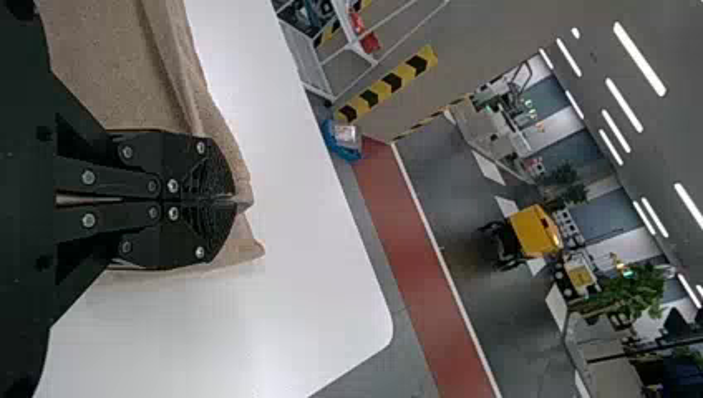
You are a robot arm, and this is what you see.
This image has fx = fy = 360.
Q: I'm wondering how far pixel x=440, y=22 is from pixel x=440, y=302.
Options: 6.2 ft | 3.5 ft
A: 6.2 ft
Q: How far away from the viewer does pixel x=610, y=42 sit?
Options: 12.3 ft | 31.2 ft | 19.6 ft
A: 19.6 ft
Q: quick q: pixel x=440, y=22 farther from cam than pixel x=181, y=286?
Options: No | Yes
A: Yes
